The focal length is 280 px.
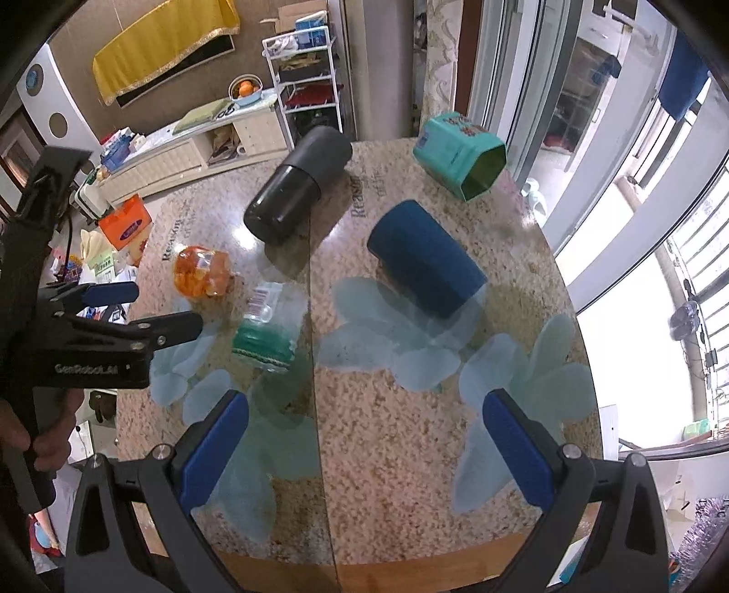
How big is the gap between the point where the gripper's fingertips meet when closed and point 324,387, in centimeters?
15.8

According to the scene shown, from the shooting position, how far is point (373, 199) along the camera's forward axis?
14.53 inches

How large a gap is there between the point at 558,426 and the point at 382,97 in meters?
1.565

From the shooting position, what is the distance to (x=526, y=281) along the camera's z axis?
12.06 inches

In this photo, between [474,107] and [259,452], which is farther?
[474,107]

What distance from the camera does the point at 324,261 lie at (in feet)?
1.094

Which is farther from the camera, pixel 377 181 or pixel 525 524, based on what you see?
pixel 377 181

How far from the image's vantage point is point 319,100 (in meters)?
1.191

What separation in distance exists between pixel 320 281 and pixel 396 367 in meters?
0.132

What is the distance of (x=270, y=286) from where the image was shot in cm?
25.6

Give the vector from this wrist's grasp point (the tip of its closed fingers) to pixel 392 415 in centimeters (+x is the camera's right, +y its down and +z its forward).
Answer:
(2.4, 6.6, 13.1)

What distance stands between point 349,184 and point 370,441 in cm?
34.2

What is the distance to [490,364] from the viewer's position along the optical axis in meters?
0.272

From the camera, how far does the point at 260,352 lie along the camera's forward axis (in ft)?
0.766

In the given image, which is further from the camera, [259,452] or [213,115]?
[213,115]

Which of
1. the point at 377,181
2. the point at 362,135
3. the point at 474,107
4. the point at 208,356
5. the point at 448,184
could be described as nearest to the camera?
the point at 208,356

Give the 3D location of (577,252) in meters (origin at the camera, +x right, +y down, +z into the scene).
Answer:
(0.630, -0.174, 0.653)

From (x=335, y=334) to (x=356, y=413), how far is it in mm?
86

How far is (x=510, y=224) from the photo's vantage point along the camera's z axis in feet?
1.121

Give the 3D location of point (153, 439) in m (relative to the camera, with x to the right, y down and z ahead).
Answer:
(-0.276, 0.166, 0.254)

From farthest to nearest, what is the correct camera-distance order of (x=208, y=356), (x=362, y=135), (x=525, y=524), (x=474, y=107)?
1. (x=362, y=135)
2. (x=474, y=107)
3. (x=208, y=356)
4. (x=525, y=524)

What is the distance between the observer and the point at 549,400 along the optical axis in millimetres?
250

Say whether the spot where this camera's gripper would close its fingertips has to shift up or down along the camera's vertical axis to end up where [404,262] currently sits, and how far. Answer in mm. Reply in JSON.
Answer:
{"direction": "up", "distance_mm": 83}

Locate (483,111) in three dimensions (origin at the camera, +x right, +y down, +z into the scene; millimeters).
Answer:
(627, -1076, 1138)

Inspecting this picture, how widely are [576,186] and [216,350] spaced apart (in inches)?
34.57

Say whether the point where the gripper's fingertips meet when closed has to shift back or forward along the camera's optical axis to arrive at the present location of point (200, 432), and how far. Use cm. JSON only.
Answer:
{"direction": "back", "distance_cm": 5.1}

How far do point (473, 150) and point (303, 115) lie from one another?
1602mm
